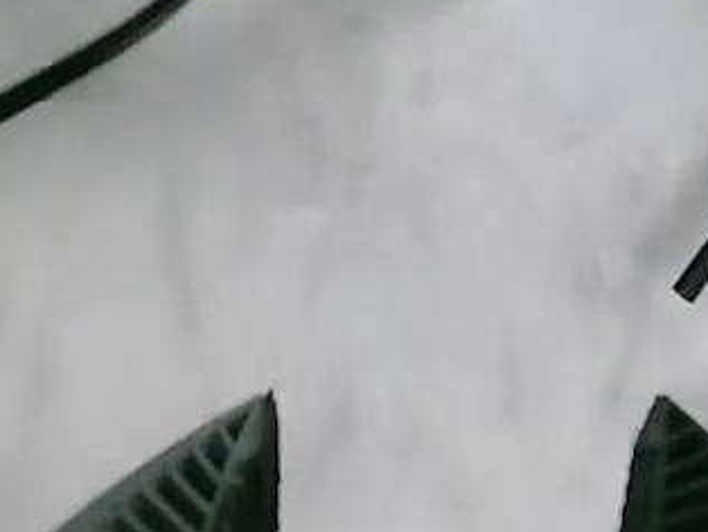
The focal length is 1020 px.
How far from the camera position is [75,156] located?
20.1cm

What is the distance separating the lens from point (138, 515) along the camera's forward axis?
0.336 feet

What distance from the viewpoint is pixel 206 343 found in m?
0.207

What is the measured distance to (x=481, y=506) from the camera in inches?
8.40

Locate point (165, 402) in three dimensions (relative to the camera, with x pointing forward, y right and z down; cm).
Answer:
(20.9, -3.9, 2.8)

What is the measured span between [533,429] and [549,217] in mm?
44

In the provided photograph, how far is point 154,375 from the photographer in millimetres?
208

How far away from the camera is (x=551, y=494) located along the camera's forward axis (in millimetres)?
213

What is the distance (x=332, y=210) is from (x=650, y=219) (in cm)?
6.4

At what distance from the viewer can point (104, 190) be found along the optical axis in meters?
0.202

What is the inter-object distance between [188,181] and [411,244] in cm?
4.7

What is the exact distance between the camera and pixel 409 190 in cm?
20.4

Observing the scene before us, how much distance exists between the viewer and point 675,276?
0.679 feet

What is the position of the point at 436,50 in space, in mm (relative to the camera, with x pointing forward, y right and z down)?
(200, 16, -43)

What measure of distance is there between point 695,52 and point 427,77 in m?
0.053

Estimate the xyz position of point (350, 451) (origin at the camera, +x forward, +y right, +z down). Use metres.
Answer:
(0.211, -0.001, 0.038)

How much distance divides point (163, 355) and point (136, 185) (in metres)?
0.035
